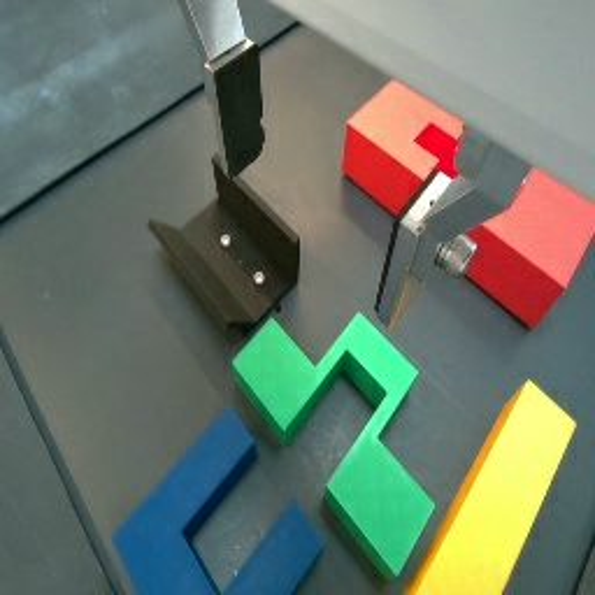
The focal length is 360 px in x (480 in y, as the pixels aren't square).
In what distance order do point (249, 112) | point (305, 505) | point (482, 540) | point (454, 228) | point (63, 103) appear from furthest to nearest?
point (63, 103)
point (305, 505)
point (482, 540)
point (249, 112)
point (454, 228)

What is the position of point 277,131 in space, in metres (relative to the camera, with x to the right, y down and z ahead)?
(-0.017, -0.157, 0.458)

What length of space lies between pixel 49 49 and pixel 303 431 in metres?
0.422

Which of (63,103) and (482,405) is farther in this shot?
(63,103)

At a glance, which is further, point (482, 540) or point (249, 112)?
point (482, 540)

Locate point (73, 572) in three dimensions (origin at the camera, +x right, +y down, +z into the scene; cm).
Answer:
(-14.3, 13.6, 23.6)

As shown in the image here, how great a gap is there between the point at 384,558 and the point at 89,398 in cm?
25.2

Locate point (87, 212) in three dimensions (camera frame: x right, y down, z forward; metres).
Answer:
(-0.226, -0.070, 0.399)

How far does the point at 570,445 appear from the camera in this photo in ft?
0.955

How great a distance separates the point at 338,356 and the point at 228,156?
0.166 metres

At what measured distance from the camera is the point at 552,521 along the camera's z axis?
0.875 ft

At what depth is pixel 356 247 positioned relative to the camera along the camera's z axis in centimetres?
37.7

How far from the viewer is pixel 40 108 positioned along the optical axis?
403mm

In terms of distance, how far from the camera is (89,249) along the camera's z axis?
37.7cm

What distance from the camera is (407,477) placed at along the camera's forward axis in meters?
0.252

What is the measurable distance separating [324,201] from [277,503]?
243 millimetres

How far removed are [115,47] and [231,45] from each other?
1.260 feet

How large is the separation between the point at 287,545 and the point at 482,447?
16.7 centimetres

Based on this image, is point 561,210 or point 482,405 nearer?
point 482,405

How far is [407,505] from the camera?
0.799 feet

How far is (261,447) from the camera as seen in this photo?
29.0cm

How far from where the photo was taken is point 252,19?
526mm

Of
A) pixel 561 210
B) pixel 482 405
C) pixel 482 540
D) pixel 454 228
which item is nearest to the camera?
pixel 454 228
